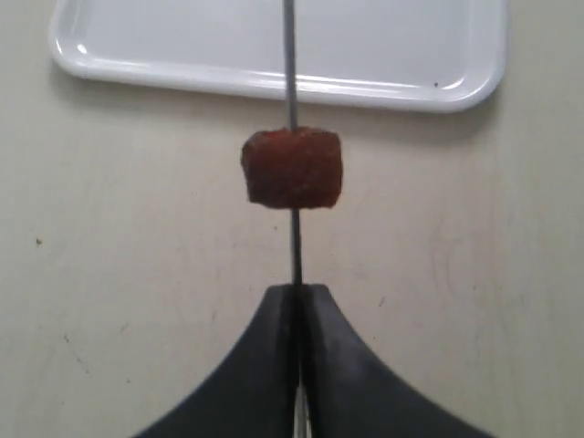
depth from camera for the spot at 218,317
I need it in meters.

0.221

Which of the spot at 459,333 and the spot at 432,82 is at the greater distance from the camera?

spot at 432,82

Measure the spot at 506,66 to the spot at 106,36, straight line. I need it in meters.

0.229

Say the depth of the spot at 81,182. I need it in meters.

0.248

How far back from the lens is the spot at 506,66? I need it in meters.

0.244

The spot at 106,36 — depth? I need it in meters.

0.270

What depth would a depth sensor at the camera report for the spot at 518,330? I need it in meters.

0.207

